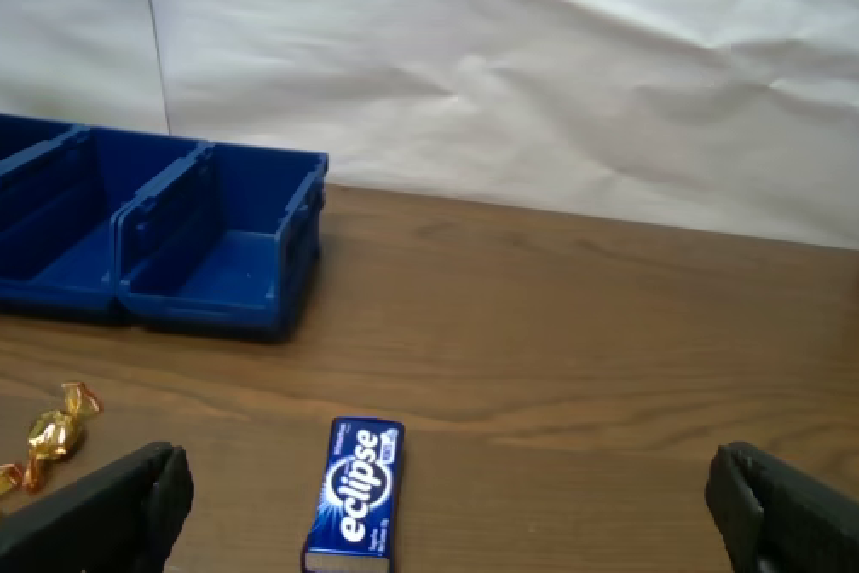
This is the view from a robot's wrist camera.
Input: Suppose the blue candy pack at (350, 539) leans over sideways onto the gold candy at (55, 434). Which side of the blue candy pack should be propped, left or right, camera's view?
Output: left
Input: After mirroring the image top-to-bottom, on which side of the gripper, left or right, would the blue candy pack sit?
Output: left
